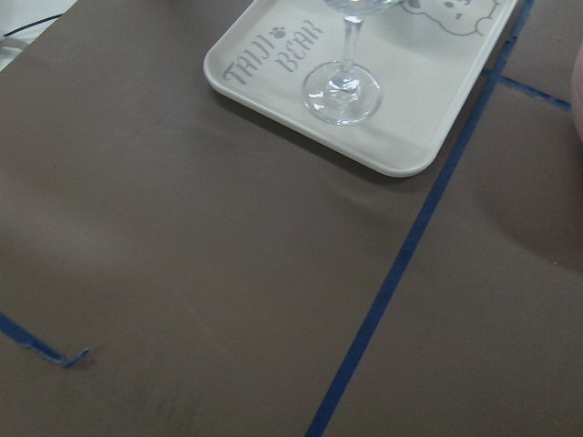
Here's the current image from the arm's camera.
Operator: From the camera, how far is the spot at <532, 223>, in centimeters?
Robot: 33.6 cm
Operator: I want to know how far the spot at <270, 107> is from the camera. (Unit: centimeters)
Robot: 37.5 cm
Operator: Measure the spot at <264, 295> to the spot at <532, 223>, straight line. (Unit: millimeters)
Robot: 219 mm
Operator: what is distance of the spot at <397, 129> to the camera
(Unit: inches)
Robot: 14.5 in
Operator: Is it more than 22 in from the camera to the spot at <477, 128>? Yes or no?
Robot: no
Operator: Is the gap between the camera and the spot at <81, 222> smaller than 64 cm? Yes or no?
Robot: yes
